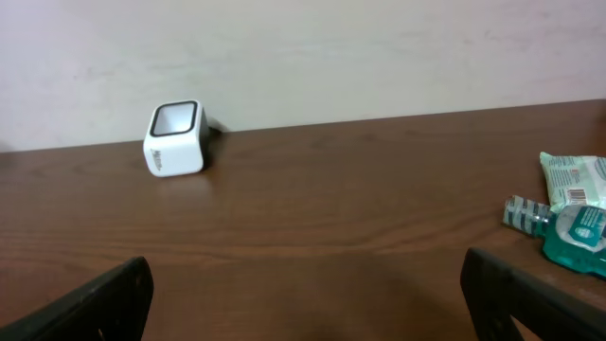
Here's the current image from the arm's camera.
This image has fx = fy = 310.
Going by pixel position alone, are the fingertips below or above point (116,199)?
Below
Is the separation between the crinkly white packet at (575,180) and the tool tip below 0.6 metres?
Yes
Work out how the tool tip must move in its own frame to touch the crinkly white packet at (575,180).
Right: 0.307 metres, down: 0.082 metres, forward: 0.236 metres
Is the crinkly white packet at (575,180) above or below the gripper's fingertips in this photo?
Above
